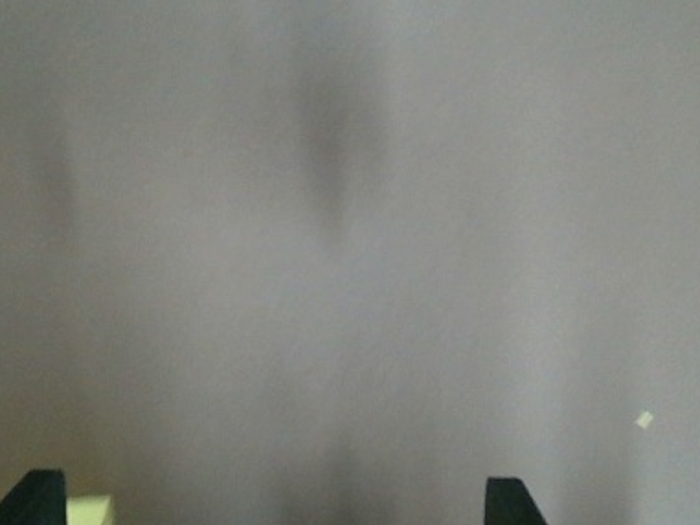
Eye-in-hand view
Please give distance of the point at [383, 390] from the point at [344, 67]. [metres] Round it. Approximately 0.12 m.
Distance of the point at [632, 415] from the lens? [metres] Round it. Approximately 0.29 m.
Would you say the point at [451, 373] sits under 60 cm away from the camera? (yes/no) Yes.
